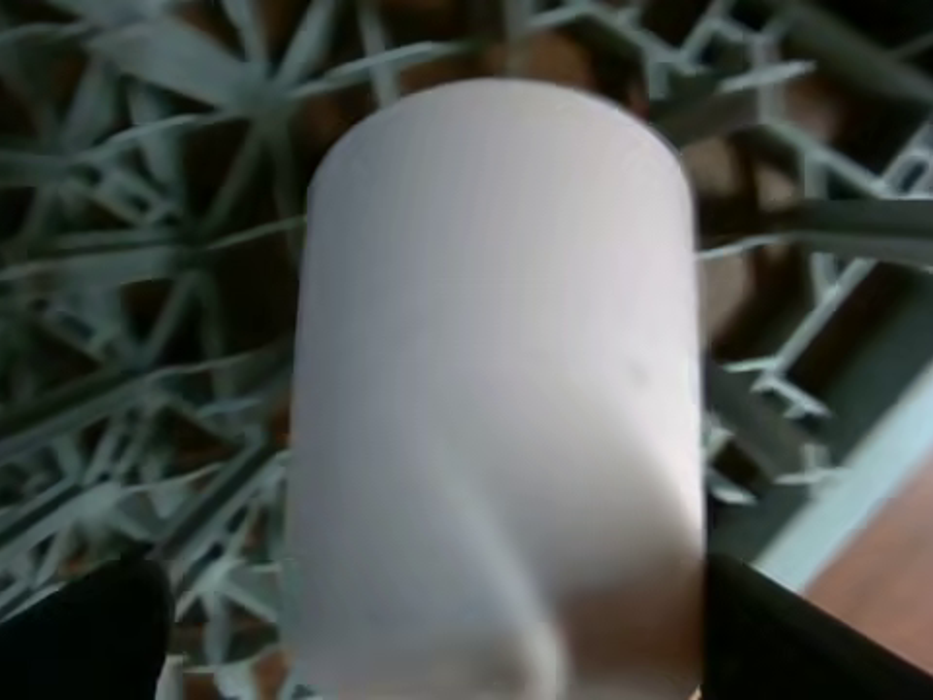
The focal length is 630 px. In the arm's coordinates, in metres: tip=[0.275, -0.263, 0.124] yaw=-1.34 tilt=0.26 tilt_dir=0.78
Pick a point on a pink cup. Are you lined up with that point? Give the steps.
Pink cup: pixel (490, 350)
Going straight down, the gripper lands at: (424, 580)
Error right in the image ≈ 0.009 m
Error up in the image ≈ 0.037 m
Image right, in the arm's axes = (cos(yaw), sin(yaw)) = (cos(-1.34), sin(-1.34)) = (0.229, -0.973)
Image up, in the arm's axes = (-sin(yaw), cos(yaw)) = (0.973, 0.229)
Move = error right × image right + error up × image up = 0.009 × (0.229, -0.973) + 0.037 × (0.973, 0.229) = (0.038, 0.000) m
New position = tip + move = (0.275, -0.263) + (0.038, 0.000) = (0.313, -0.263) m
Distance to move = √(0.038² + 0.000²) = 0.038 m
Lined up (within 0.02 m)? 0.038 ≥ 0.02, so no
